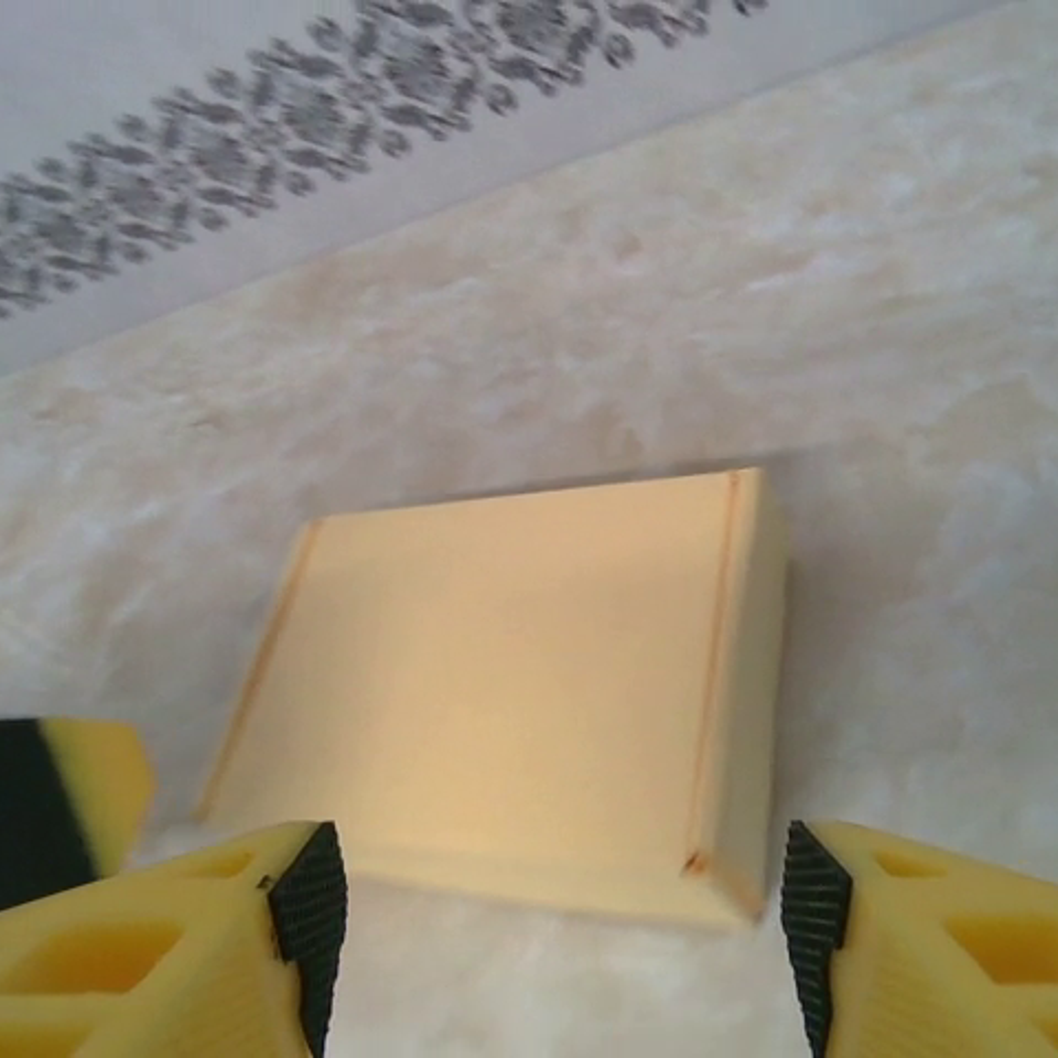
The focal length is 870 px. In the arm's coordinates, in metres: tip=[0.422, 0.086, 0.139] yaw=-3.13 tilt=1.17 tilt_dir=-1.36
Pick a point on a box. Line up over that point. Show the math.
Box: at (519, 684)
Spot straight below the gripper: (818, 1040)
Offset right in the image ≈ -0.050 m
Offset up in the image ≈ 0.077 m
Image right, in the arm's axes = (cos(yaw), sin(yaw)) = (cos(-3.13), sin(-3.13)) = (-1.000, -0.012)
Image up, in the arm's axes = (-sin(yaw), cos(yaw)) = (0.012, -1.000)
Move = offset right × image right + offset up × image up = -0.050 × (-1.000, -0.012) + 0.077 × (0.012, -1.000) = (0.051, -0.076) m
New position = tip + move = (0.422, 0.086) + (0.051, -0.076) = (0.473, 0.010) m
Length of the move = √(0.051² + (-0.076)²) = 0.092 m
Lined up before moving (within 0.02 m)? 0.092 ≥ 0.02, so no
